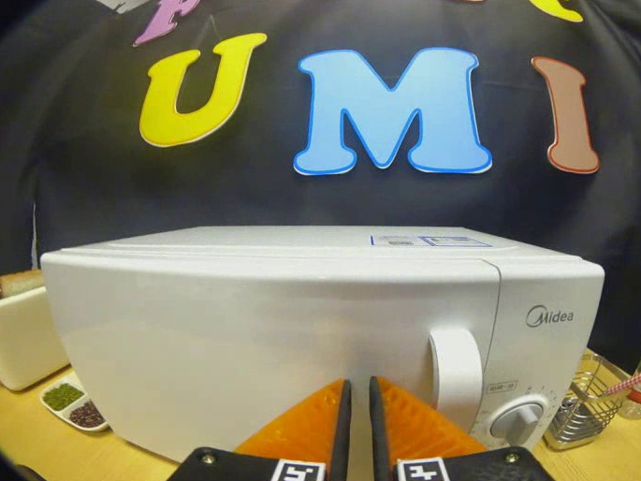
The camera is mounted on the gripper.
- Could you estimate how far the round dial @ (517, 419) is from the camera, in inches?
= 4.9
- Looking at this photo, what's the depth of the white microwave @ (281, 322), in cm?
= 14.4
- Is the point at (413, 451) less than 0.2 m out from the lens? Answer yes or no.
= Yes.
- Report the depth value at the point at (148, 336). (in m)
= 0.158
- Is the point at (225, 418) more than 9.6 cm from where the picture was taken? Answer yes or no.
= Yes.
